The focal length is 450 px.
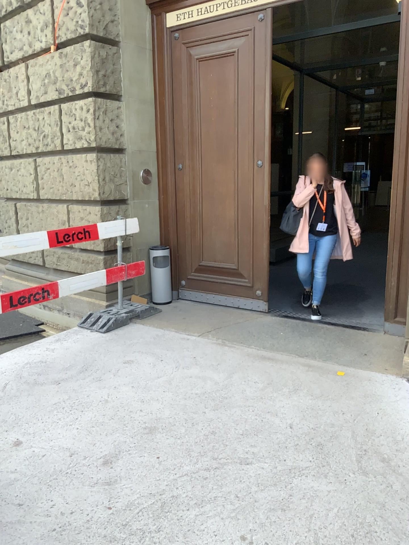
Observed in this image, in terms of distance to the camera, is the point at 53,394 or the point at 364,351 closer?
the point at 53,394

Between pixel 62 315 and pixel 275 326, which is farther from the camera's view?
pixel 62 315

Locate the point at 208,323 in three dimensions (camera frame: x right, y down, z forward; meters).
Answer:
(0.03, 0.50, 4.29)

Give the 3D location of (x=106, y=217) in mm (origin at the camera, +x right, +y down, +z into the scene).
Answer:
(-1006, -547, 4617)

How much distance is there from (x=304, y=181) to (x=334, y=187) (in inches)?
11.4

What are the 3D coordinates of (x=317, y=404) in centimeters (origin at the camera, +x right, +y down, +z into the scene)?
(69, 83, 281)

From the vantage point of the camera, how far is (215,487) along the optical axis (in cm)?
214

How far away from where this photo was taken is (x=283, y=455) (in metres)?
2.35

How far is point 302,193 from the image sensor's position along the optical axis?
4.41 metres

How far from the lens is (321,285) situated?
466 centimetres

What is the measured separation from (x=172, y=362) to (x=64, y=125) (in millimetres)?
2646

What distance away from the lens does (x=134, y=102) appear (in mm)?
4789

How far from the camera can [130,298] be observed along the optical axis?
15.9 ft

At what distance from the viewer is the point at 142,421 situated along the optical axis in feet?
8.84

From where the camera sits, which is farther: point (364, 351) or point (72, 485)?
point (364, 351)

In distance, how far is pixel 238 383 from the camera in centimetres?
311

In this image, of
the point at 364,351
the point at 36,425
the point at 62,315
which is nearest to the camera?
the point at 36,425

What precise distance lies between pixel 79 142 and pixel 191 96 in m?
1.24

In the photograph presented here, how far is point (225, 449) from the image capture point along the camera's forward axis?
7.95 feet

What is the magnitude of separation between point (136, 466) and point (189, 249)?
9.69 ft

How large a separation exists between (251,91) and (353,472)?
3.37m

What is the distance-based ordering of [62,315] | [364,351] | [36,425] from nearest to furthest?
[36,425], [364,351], [62,315]

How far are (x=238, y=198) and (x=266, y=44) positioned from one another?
1409 mm
